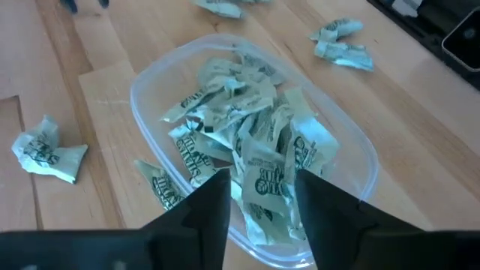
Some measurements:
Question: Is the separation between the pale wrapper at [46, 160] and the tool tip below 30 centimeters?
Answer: Yes.

